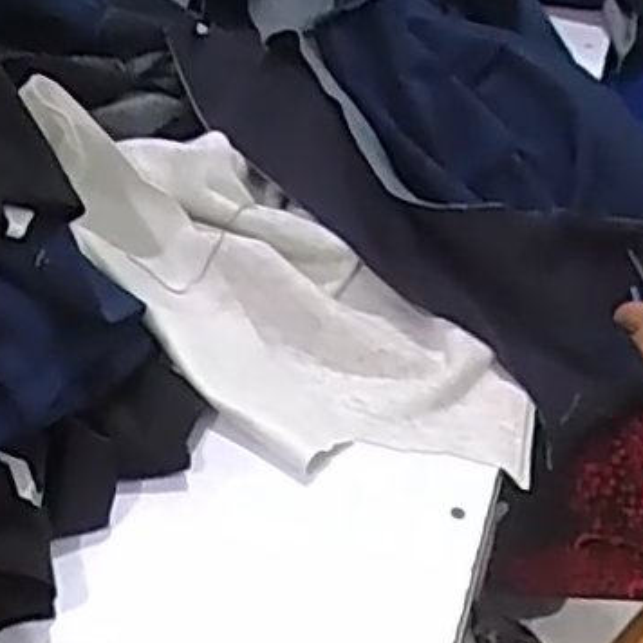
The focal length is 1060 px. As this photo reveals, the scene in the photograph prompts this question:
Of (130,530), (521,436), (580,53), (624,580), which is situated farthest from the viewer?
(580,53)

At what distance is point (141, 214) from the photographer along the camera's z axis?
650 millimetres

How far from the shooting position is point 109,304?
0.565 metres

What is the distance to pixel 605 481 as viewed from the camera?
73.5 cm

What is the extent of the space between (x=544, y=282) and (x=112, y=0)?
35.1 cm

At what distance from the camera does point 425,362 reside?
2.159ft

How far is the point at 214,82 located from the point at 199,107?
2.5cm

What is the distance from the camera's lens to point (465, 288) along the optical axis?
67.2cm

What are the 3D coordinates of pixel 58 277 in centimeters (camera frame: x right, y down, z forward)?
(-13.2, -2.2, 53.0)

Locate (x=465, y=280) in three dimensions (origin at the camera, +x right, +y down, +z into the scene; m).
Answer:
(0.090, -0.026, 0.671)

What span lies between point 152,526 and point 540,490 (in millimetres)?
308

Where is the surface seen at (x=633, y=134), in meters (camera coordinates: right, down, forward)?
(0.262, -0.157, 0.904)

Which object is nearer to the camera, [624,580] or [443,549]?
[443,549]

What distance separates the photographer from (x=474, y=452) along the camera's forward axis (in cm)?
61.3

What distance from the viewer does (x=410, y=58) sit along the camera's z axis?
0.802m

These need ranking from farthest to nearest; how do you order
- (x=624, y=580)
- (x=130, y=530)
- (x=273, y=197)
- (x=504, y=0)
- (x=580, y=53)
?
1. (x=580, y=53)
2. (x=504, y=0)
3. (x=624, y=580)
4. (x=273, y=197)
5. (x=130, y=530)

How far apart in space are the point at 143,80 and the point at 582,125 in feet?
1.142

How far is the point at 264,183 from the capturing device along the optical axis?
0.711 metres

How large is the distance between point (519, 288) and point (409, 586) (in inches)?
8.59

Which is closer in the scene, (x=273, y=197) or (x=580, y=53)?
(x=273, y=197)

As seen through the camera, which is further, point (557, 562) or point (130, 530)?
point (557, 562)

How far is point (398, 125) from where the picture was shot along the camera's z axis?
2.518 ft

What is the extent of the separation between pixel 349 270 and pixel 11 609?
0.312 metres
